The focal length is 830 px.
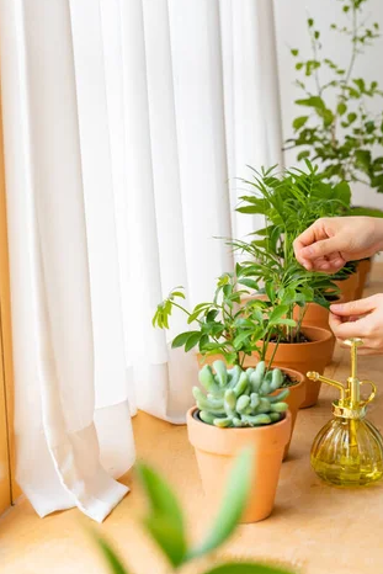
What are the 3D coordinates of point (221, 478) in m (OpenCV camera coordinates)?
(0.04, 0.25, 1.10)

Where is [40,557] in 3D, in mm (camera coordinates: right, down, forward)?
(-188, 335, 1042)

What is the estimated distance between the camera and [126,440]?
4.16ft

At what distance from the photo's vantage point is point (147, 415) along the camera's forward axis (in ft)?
5.17

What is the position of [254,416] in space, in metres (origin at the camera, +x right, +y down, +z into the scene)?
(0.08, 0.17, 1.06)

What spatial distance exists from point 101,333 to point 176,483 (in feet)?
0.83

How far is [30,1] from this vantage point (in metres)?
1.03

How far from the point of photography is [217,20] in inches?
68.4

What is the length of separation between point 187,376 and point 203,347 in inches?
15.6

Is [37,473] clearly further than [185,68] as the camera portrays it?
No

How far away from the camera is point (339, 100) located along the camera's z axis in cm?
295

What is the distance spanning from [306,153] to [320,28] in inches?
30.3

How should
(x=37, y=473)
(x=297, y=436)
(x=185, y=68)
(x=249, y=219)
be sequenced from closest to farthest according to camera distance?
(x=37, y=473)
(x=297, y=436)
(x=185, y=68)
(x=249, y=219)

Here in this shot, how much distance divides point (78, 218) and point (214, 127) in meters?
0.72

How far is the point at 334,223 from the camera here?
4.65ft

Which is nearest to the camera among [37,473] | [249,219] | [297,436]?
[37,473]

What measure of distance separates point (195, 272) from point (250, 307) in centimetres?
56

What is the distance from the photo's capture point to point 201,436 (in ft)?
3.53

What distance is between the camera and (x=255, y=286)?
4.48 feet

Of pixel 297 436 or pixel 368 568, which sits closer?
pixel 368 568

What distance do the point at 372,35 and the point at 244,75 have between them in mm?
795

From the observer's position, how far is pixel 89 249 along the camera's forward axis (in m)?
1.25

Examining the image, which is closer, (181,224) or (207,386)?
(207,386)
